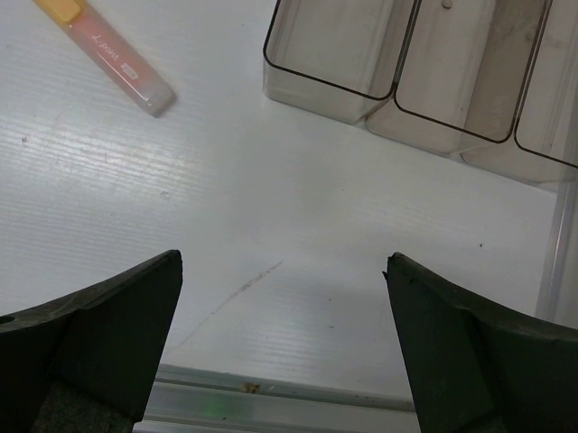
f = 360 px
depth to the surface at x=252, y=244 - 252 mm.
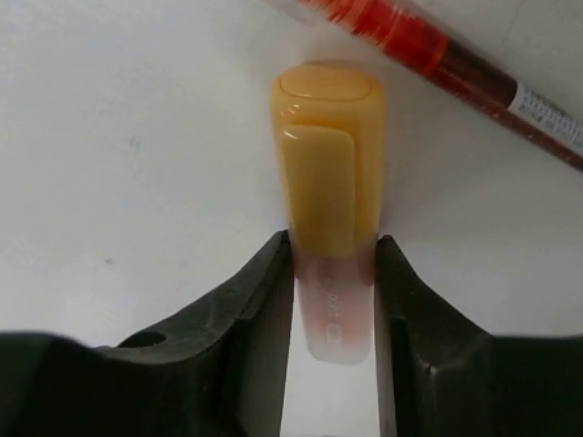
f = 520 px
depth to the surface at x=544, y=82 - 102 mm.
